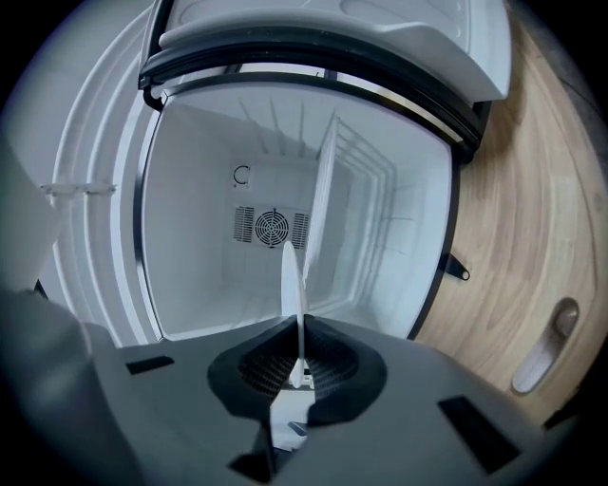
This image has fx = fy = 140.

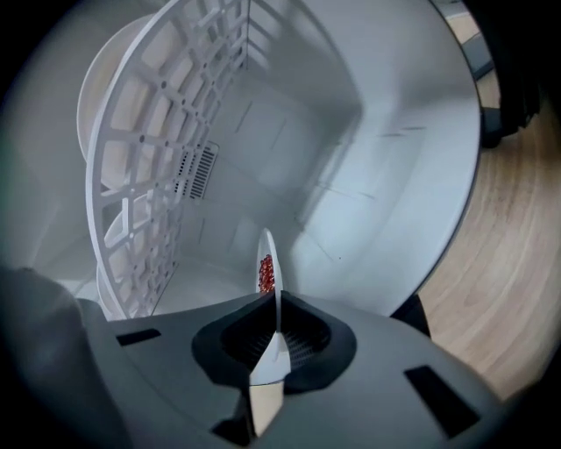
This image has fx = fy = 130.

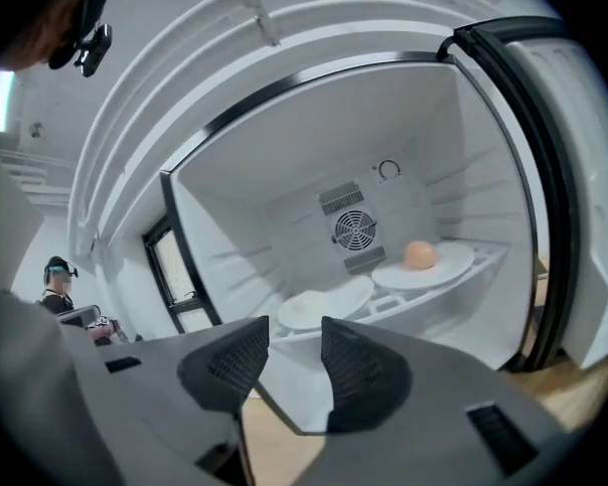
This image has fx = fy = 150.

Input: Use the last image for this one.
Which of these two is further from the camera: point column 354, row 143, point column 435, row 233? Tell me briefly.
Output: It's point column 435, row 233.
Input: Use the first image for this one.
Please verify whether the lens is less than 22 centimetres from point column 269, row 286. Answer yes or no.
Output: No
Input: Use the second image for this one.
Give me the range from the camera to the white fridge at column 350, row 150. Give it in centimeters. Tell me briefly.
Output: About 13.0 centimetres.
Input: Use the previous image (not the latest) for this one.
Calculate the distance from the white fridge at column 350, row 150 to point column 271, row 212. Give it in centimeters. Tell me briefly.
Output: It comes to 15.2 centimetres.
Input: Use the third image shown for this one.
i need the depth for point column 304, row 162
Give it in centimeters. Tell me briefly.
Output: It's 22.8 centimetres away.
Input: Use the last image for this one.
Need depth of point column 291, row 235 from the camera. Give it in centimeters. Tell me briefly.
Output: 33.0 centimetres.
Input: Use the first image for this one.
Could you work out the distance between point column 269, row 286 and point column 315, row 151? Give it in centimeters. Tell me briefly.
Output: That's roughly 34.1 centimetres.
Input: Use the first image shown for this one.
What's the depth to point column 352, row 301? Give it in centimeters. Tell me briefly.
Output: I'd say 37.3 centimetres.
